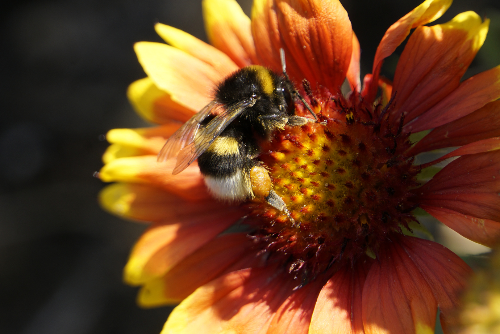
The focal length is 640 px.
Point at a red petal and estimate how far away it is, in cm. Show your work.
Location: (174, 244)
Edge pixels: (125, 272), (238, 210)
Size in the image = sqrt((238 - 125)^2 + (272 - 210)^2) = 129 px
Physical size: about 1.7 cm
Distance = focal length * physical size / size in the image = 640 * 1.7 / 129 = 8.4 cm
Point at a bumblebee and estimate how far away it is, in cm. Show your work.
Location: (237, 134)
Edge pixels: (206, 183), (282, 61)
Size in the image = sqrt((282 - 206)^2 + (183 - 61)^2) = 144 px
Physical size: about 1.7 cm
Distance = focal length * physical size / size in the image = 640 * 1.7 / 144 = 7.6 cm
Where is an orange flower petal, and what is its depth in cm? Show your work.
Location: (152, 203)
Edge pixels: (99, 197), (225, 209)
Size in the image = sqrt((225 - 99)^2 + (209 - 197)^2) = 127 px
Physical size: about 1.7 cm
Distance = focal length * physical size / size in the image = 640 * 1.7 / 127 = 8.6 cm
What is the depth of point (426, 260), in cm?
7.0
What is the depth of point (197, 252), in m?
0.09
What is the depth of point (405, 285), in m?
0.07
